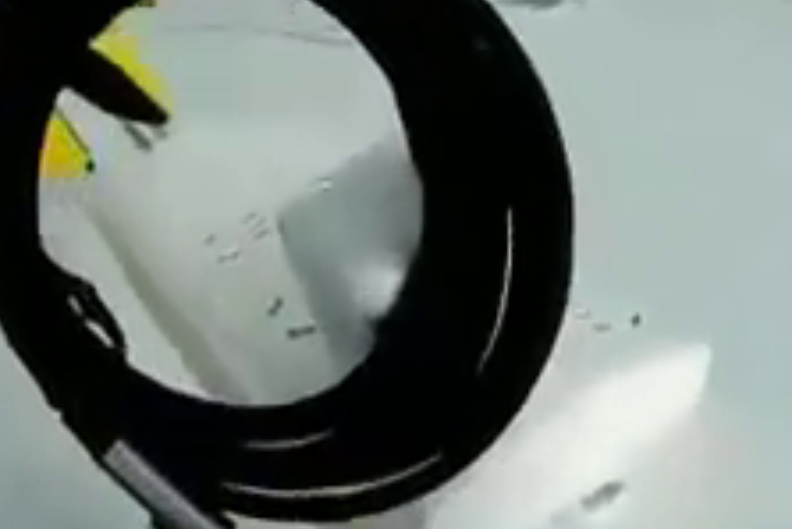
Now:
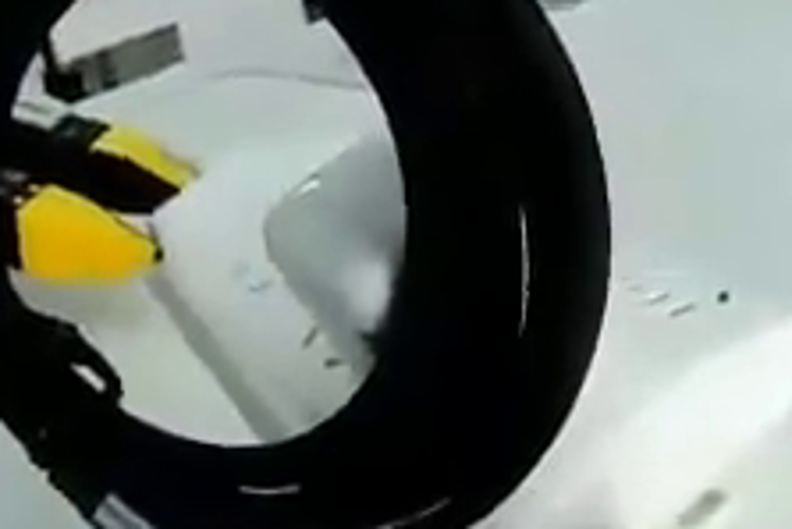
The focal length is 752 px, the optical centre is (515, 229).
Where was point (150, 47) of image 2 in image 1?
out of view
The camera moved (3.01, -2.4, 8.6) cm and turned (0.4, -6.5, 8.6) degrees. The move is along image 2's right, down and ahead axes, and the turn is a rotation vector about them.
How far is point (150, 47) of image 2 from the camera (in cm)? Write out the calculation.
In image 1: out of view, so can't triangulate
Depth by eye ≈ 188.9 cm
